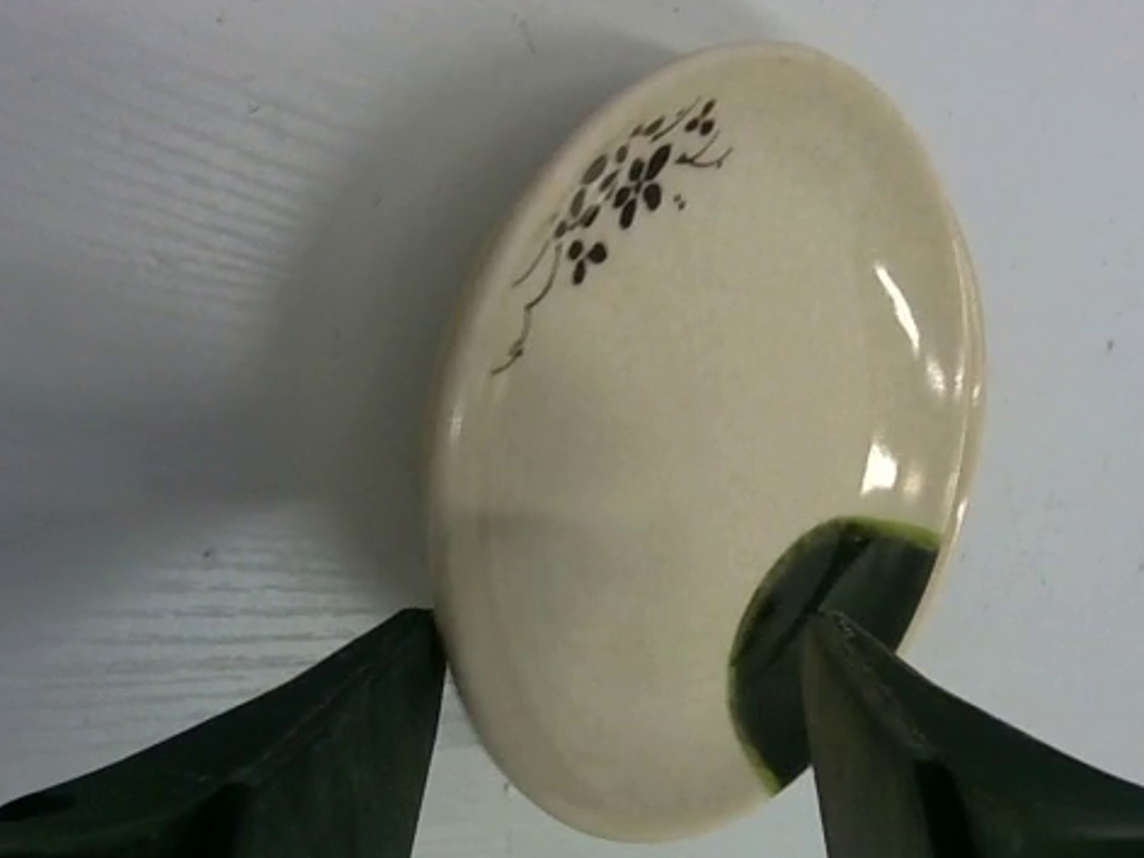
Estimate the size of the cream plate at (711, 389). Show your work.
Actual span ≈ 14.7 cm
Edges: (631, 838), (775, 47)
Span in the image = √((775 - 631)² + (838 - 47)²) = 804 px
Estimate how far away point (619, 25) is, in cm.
18.0
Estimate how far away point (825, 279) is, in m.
0.20
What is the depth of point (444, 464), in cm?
14.7
